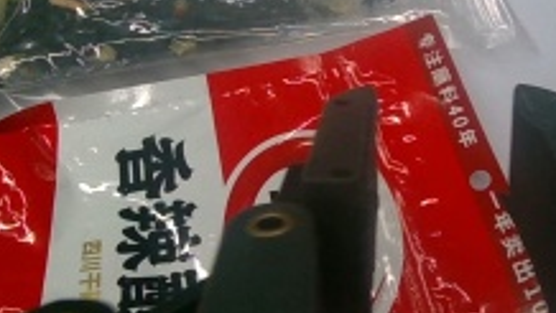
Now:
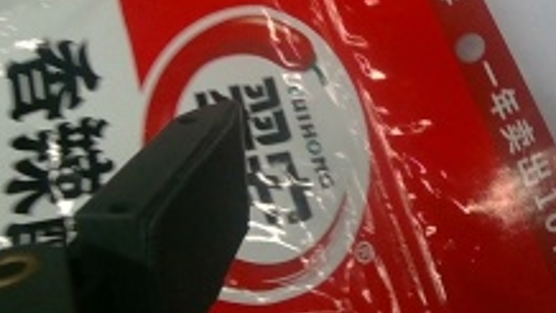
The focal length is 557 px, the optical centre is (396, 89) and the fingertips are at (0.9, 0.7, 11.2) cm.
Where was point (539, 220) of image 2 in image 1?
[527, 306]
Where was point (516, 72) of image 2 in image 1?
[513, 200]
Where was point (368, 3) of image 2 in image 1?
[406, 140]
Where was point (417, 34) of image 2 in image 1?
[440, 166]
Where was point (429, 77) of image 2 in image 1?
[448, 198]
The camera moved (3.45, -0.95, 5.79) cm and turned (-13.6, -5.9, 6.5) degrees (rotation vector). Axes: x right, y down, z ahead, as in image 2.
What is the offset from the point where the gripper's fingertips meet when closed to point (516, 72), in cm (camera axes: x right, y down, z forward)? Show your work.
Same point in image 1: (513, 200)
Lens distortion: small
With the camera's turn undone = (513, 200) rotated by (13.6, 5.9, -6.5) degrees = (577, 50)
Shift in x = 577 − 516 = 61 px
Pixels from centre = 577 − 396 = 181 px
Depth = (focal length × move right − pixels from centre × move ahead) ÷ shift = (557 × 3.45 − 181 × 5.79) ÷ 61 = (1921.65 − 1047.99) ÷ 61 = 873.66 ÷ 61 = 14.3 cm
Right of the camera = (x − centre x) × depth ÷ focal length = (516 − 396) × 14.3 ÷ 557 = 3.1 cm
Down from the camera = (y − centre y) × depth ÷ focal length = (72 − 89) × 14.3 ÷ 557 = -0.4 cm
Offset = (right, down, depth) − fingertips = (3.1, -0.4, 14.3) − (0.9, 0.7, 11.2) = (2.2, -1.1, 3.1) cm
Between the fingers? no
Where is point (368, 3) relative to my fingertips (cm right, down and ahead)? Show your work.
Same point in image 1: (406, 140)
Lens distortion: small
With the camera's turn undone = (406, 140) rotated by (13.6, 5.9, -6.5) degrees = (462, 2)
Shift in x = 462 − 368 = 94 px
Pixels from centre = 462 − 396 = 66 px
Depth = (focal length × move right − pixels from centre × move ahead) ÷ shift = (557 × 3.45 − 66 × 5.79) ÷ 94 = (1921.65 − 382.14) ÷ 94 = 1539.51 ÷ 94 = 16.4 cm
Right of the camera = (x − centre x) × depth ÷ focal length = (368 − 396) × 16.4 ÷ 557 = -0.8 cm
Down from the camera = (y − centre y) × depth ÷ focal length = (3 − 89) × 16.4 ÷ 557 = -2.5 cm
Offset = (right, down, depth) − fingertips = (-0.8, -2.5, 16.4) − (0.9, 0.7, 11.2) = (-1.7, -3.2, 5.2) cm
Between the fingers? no
